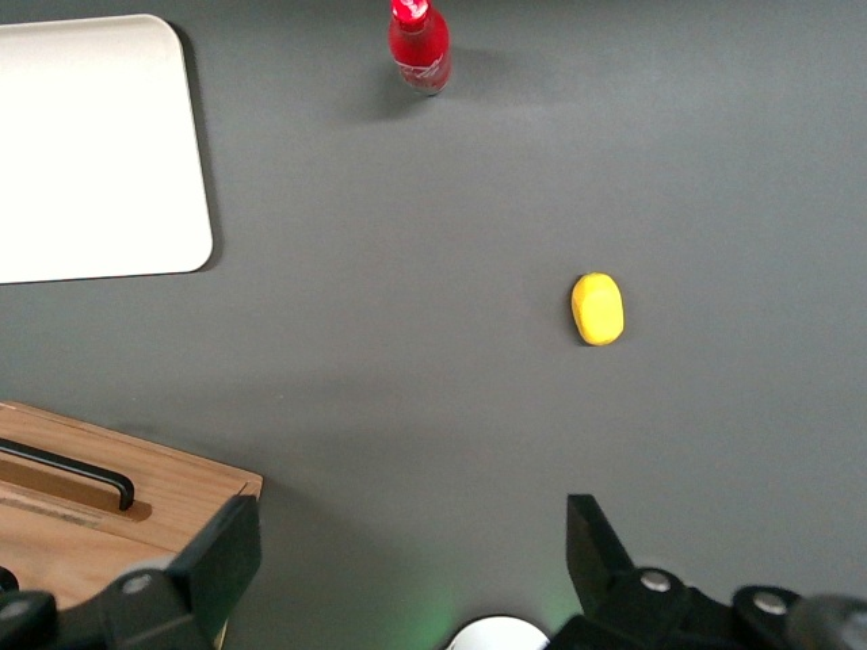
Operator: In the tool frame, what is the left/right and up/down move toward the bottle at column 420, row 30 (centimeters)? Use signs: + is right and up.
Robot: (-0.6, 24.3)
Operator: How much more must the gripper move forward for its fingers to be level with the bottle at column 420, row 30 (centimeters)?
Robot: 26.8
